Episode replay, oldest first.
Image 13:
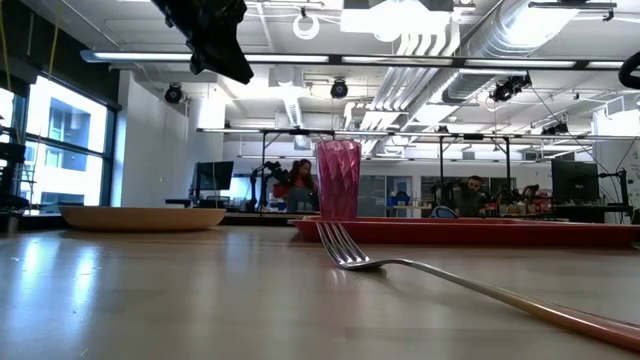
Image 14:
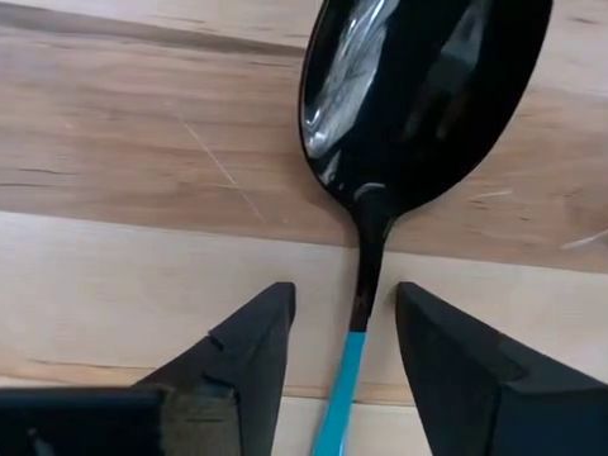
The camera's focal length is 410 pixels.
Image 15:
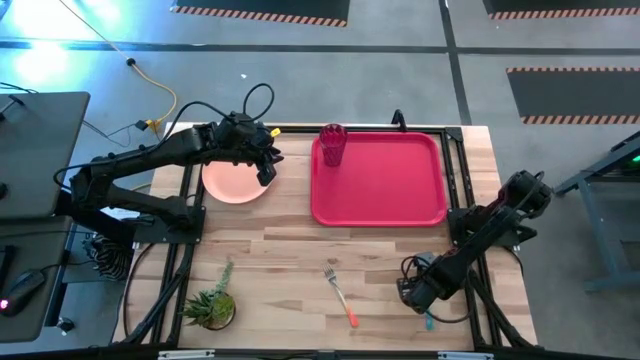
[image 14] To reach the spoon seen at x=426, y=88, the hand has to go right.
